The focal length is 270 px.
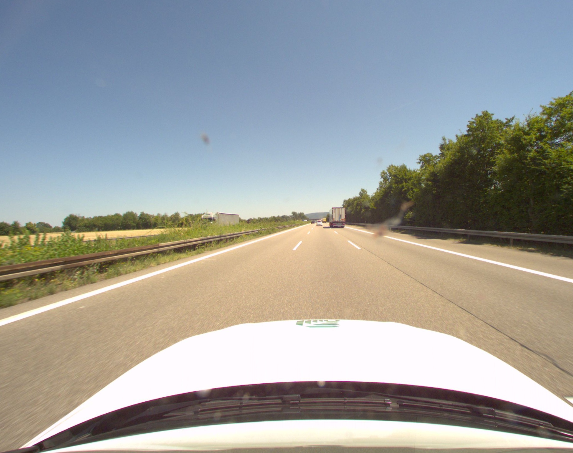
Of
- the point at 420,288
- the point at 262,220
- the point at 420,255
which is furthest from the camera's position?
the point at 262,220

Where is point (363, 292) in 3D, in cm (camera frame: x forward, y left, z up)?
(557, -164, -136)

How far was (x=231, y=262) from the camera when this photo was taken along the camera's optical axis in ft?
33.9

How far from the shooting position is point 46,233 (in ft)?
26.9

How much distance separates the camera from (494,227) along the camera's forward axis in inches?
676

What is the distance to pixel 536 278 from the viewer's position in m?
6.00

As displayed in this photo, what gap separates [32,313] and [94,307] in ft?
2.96

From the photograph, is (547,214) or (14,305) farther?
(547,214)

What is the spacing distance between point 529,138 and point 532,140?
0.62 ft

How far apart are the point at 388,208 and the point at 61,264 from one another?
43943 mm

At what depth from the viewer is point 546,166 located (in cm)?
1271

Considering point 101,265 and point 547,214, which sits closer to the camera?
point 101,265

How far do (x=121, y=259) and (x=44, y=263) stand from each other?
268cm

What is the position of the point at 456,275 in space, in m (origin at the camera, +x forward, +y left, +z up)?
(6.71, -4.52, -1.29)

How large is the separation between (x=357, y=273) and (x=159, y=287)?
5037 mm

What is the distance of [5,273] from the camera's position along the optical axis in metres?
6.24

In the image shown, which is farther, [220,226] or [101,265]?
[220,226]

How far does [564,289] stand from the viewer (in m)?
5.01

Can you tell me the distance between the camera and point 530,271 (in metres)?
7.09

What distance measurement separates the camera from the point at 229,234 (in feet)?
65.5

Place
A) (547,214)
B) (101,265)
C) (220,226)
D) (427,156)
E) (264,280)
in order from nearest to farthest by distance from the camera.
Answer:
(264,280) < (101,265) < (547,214) < (220,226) < (427,156)

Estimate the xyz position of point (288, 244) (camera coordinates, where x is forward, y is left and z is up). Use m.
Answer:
(17.50, -0.26, -1.14)

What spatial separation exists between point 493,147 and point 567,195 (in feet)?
25.4
